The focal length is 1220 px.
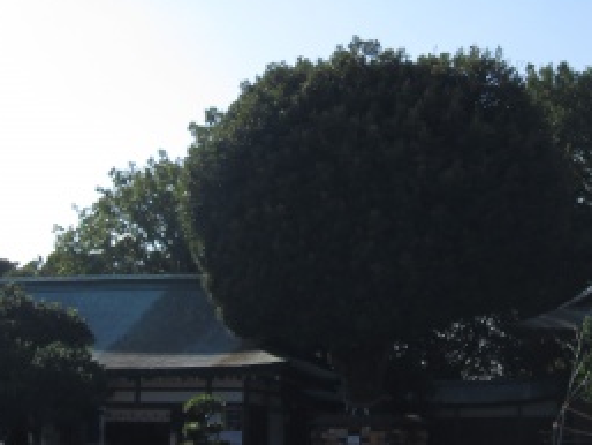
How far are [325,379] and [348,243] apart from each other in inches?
306

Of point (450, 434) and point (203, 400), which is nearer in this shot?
point (203, 400)

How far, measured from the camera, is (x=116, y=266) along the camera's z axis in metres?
53.0

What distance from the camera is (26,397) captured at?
2828 cm

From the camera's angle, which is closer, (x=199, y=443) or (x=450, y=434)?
(x=199, y=443)

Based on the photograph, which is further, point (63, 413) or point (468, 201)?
point (468, 201)

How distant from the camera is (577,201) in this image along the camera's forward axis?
135 ft

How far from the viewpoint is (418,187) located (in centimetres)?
3438

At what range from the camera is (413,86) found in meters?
36.5

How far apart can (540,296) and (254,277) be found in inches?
341

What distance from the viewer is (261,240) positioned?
116ft

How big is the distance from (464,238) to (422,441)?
229 inches

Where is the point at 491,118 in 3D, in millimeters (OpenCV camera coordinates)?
(5921, -3131, 36572)

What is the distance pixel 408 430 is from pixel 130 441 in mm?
8370

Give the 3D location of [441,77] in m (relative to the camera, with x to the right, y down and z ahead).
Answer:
(4.39, -4.39, 36.58)

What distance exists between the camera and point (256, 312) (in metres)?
35.4

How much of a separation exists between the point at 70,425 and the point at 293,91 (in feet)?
39.2

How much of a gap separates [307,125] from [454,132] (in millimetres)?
4373

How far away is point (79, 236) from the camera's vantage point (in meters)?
55.0

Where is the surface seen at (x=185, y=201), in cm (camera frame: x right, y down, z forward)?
(-343, -65, 3811)

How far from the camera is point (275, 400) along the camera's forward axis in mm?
36810
